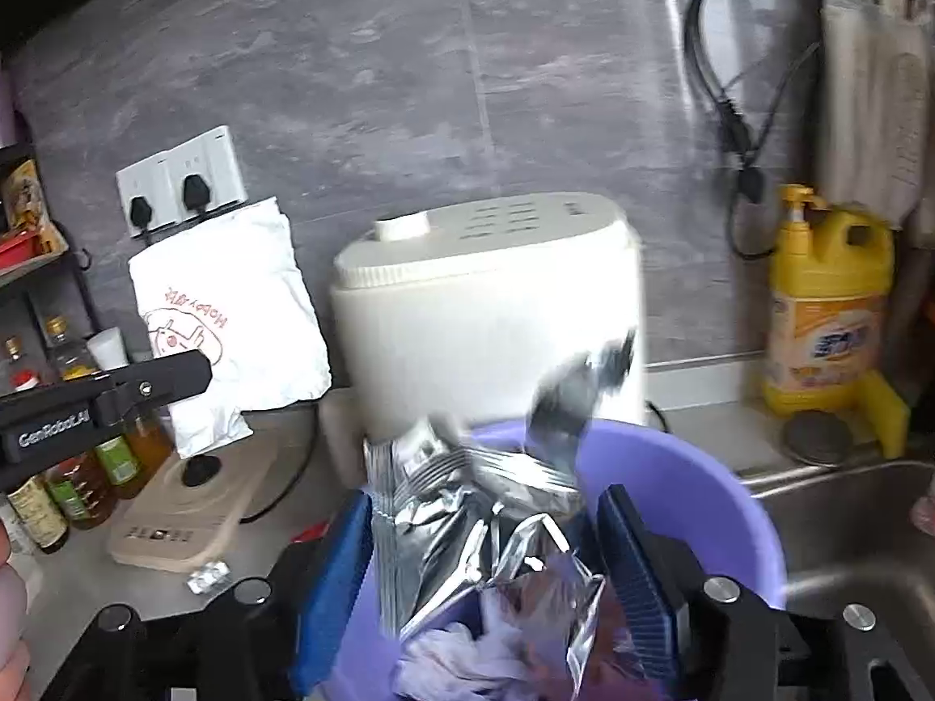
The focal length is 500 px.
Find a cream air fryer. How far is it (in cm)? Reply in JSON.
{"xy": [459, 306], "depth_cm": 26.0}
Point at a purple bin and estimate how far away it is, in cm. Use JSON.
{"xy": [687, 496], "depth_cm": 22.4}
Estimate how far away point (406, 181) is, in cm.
45.2
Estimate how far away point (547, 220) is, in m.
0.304
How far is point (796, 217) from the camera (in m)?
0.383
